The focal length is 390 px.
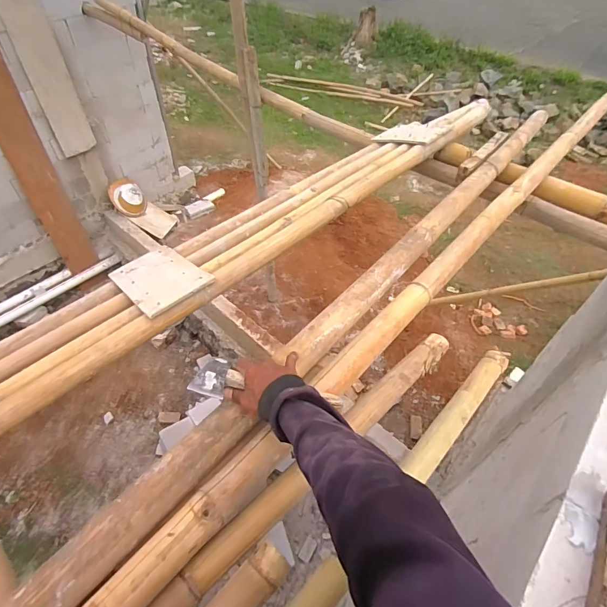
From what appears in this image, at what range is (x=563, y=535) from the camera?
70.2 centimetres

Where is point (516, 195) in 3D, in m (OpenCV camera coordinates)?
(0.606, -0.313, 1.125)

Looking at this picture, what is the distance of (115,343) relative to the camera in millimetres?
793

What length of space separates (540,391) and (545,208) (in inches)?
27.62

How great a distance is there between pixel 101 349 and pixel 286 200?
705mm

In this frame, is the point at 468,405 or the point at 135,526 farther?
the point at 468,405

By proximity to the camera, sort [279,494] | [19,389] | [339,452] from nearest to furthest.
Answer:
1. [339,452]
2. [279,494]
3. [19,389]

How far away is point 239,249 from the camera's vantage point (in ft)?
3.325

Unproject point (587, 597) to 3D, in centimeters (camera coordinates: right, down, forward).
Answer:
(42.6, 43.8, 64.1)

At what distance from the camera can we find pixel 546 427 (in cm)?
111.3

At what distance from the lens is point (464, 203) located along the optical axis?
1.057 metres

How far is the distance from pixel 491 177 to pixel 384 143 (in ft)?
1.353

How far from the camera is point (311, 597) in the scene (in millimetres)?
525

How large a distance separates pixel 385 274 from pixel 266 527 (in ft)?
1.718

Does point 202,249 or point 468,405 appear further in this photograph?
point 202,249

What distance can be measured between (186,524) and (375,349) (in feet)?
1.355

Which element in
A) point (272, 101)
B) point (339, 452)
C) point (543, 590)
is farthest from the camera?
point (272, 101)

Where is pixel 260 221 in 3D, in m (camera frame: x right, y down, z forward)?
(-0.131, -0.250, 1.134)

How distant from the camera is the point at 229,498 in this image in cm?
55.0

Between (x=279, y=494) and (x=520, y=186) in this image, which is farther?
(x=520, y=186)

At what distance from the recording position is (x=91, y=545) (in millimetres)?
487

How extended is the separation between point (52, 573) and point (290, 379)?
0.365 metres

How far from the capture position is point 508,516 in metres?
0.972
